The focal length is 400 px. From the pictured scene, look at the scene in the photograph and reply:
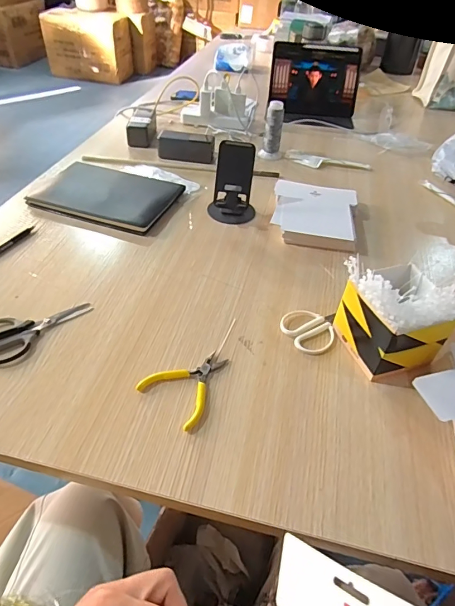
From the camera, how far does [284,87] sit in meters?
1.234

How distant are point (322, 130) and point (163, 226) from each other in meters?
0.667

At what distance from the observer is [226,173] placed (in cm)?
74.4

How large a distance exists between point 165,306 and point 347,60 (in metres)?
1.068

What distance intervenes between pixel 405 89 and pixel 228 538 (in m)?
1.582

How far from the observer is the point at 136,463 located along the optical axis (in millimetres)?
434

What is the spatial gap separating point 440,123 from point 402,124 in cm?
12.3

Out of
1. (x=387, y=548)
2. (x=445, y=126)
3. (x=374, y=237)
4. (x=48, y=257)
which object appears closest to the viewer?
(x=387, y=548)

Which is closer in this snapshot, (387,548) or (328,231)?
(387,548)

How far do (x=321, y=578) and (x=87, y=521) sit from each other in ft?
1.369

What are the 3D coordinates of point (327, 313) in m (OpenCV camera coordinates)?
(0.152, 0.016, 0.613)

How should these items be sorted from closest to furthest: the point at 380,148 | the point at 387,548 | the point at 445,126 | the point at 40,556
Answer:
the point at 387,548
the point at 40,556
the point at 380,148
the point at 445,126

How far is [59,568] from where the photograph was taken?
20.08 inches

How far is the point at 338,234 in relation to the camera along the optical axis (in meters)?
0.720

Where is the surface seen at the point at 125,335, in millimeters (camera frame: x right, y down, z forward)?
(-141, 45, 562)

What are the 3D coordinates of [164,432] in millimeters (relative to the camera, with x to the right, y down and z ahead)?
(-71, 148, 461)

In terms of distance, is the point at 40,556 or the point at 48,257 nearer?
the point at 40,556

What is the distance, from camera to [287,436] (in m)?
0.468

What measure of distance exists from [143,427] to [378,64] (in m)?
1.808

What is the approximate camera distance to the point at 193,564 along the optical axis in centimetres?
83.9

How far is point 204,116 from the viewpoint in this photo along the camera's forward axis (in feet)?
3.703

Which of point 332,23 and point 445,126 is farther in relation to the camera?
point 332,23

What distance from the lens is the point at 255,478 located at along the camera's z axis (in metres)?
0.431
